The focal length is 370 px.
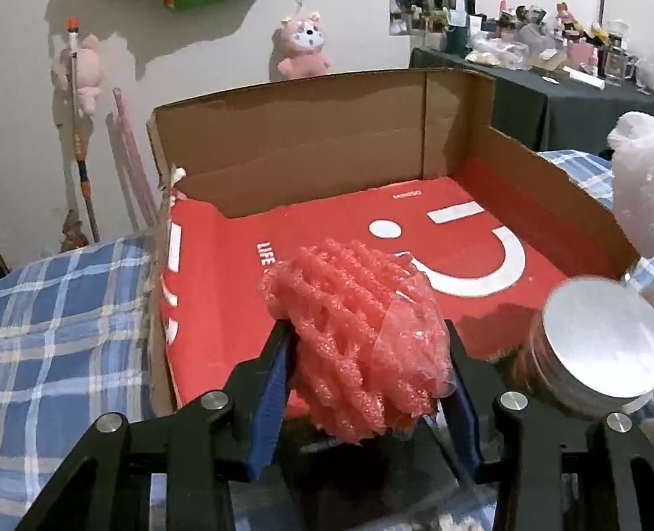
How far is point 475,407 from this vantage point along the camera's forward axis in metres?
0.075

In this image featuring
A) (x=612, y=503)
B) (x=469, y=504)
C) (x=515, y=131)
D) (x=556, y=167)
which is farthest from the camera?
(x=515, y=131)

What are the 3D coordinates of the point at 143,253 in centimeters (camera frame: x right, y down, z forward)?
(-19.5, -1.0, 35.5)

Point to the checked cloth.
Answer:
(38, 351)

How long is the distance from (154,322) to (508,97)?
0.968 m

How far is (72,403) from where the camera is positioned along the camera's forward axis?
0.220 meters

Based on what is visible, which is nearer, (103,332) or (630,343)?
(630,343)

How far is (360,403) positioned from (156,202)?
1.329 meters

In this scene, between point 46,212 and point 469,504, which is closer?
point 469,504

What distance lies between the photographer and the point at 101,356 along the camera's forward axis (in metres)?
0.252

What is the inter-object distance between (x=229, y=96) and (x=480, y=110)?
28.1 centimetres

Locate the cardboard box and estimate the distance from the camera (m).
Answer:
(318, 143), 0.365 m

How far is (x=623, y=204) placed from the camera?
5.62 inches

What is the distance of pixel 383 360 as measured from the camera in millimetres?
88

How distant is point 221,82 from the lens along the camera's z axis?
3.519 ft

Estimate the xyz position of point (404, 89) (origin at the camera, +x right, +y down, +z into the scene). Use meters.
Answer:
(0.080, -0.186, 0.352)

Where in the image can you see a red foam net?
(359, 339)

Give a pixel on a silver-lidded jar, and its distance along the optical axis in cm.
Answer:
(597, 345), 9.9 cm

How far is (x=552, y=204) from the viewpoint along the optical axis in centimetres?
31.0

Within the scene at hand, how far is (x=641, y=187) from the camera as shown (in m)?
0.126

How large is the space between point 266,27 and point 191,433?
4.070 ft
